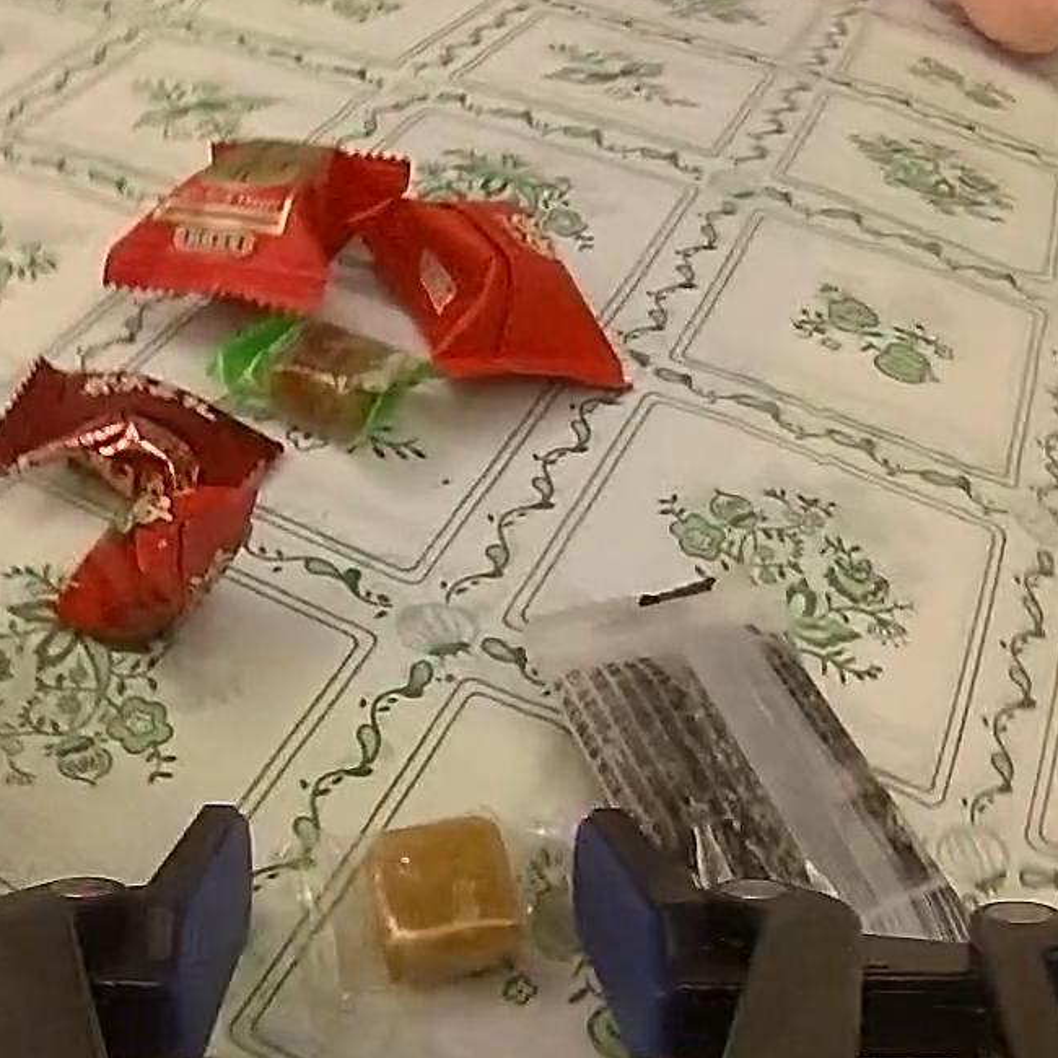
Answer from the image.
Quick one: is the brown cube at column 441, row 897 under 34 millimetres wide? True or false?
True
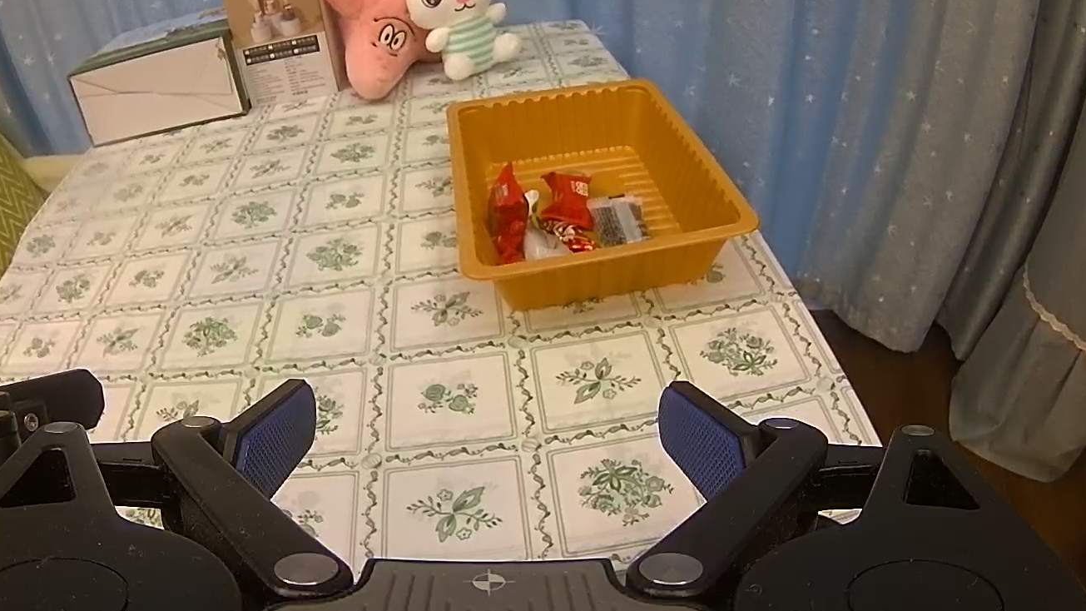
Quick one: is the orange plastic tray at column 689, row 164 under 90 millimetres wide? True or false?
False
